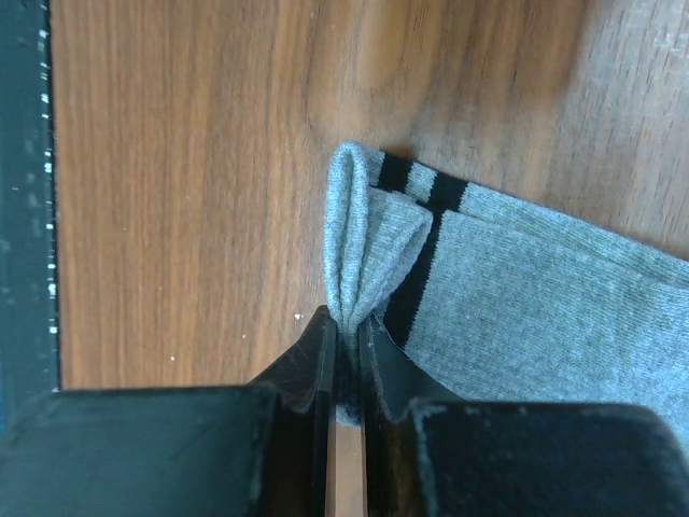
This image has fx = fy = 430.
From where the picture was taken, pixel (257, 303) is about 177 mm away.
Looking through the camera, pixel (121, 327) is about 219 mm away.
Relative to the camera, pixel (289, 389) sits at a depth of 79 mm.
